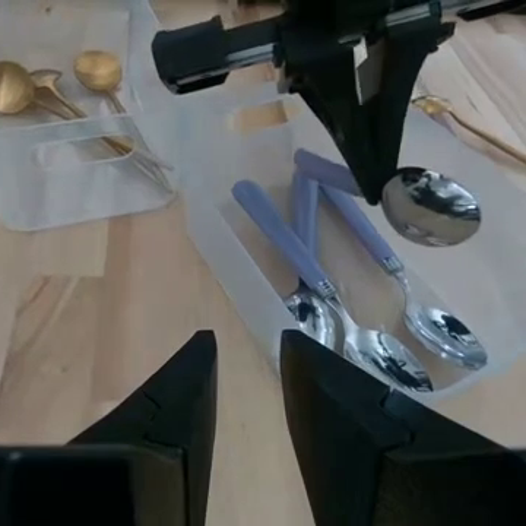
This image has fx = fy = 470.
1. Okay, so there's the gold spoon located at (433, 104). Is the silver spoon located at (374, 348) closer to the camera than that, or farther?
closer
2. From the camera's perspective, does the hand sit right or left of the gold spoon located at (433, 104)?
left
3. Which sideways direction, as seen in the image, moves the gripper away from the silver spoon located at (374, 348)?
left
4. In which vertical direction, as seen in the image, should the gripper move to get farther from the silver spoon located at (374, 348)?
up
5. With the silver spoon located at (374, 348) as the fixed target, is the gold spoon located at (433, 104) moved down or up in the image?
down
